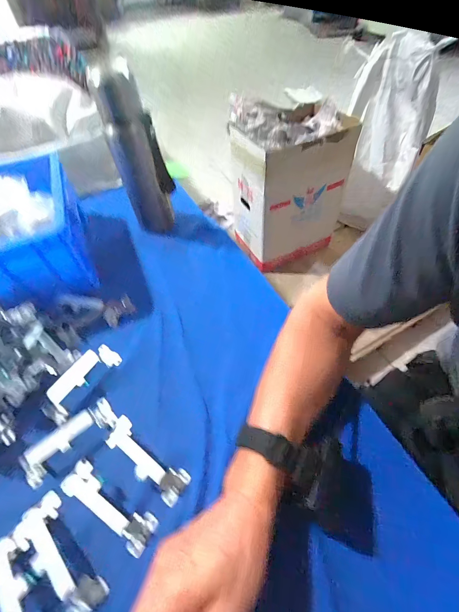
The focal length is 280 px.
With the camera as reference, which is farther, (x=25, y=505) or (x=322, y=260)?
(x=322, y=260)

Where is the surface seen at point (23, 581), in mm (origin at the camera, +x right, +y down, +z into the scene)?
(-177, 237, 240)

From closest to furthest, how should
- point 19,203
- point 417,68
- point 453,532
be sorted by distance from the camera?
point 453,532 < point 19,203 < point 417,68

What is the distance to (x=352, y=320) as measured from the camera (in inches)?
11.89

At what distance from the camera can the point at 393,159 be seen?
4.099ft

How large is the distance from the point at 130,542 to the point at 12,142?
29.23 inches

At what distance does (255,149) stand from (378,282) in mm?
831

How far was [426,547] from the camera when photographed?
11.22 inches

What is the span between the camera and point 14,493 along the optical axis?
0.988 feet

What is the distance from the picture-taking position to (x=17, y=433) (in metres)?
0.331

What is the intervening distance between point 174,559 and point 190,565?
0.053ft

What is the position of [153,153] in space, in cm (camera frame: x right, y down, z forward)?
(-12.2, -24.5, 44.8)

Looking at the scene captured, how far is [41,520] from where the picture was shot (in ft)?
0.918

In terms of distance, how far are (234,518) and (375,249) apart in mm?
264

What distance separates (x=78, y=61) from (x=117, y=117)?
1469 millimetres

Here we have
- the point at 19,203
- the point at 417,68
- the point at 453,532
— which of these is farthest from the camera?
the point at 417,68

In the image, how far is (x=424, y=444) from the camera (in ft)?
1.237

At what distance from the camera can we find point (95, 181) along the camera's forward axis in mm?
631

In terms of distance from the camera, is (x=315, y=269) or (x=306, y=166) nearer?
(x=306, y=166)

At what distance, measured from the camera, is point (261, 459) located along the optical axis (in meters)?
0.261

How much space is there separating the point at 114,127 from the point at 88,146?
20.9 centimetres

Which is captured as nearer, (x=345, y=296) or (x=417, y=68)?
(x=345, y=296)

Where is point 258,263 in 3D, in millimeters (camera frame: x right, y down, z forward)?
(135, -197, 1288)
